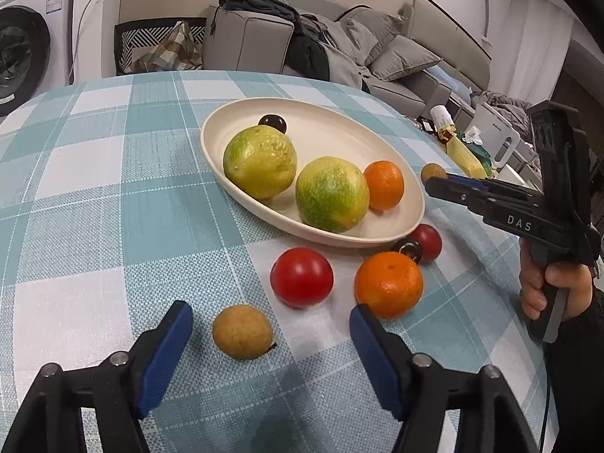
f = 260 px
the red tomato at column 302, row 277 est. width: 0.032 m
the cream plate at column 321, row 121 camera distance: 0.274 m
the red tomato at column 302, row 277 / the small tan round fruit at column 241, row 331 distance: 0.038 m
